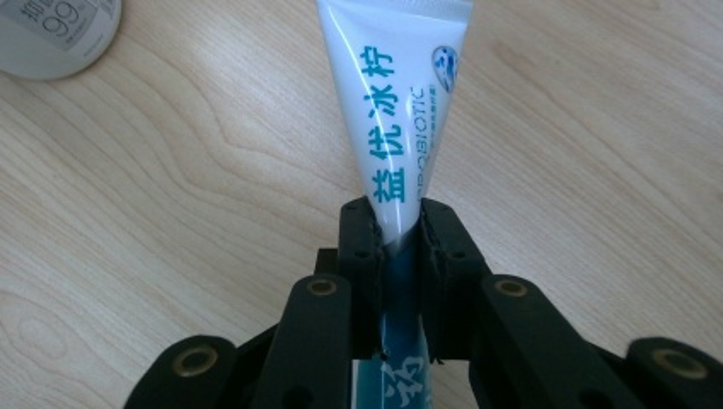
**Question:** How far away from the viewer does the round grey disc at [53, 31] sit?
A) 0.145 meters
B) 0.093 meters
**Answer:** A

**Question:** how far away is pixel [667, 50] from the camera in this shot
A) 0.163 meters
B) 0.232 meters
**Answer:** A

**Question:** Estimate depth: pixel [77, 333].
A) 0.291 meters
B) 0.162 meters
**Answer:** B

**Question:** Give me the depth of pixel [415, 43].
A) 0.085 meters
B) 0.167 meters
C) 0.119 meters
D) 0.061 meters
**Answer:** A

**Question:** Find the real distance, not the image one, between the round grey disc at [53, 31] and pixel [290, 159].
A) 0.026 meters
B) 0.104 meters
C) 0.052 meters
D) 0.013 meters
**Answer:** B

